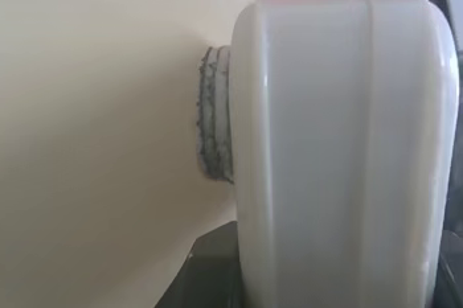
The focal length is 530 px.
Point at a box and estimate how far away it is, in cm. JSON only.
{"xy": [345, 213], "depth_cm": 6.2}
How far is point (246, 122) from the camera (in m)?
0.062
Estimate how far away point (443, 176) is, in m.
0.062
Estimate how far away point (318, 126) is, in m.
0.061
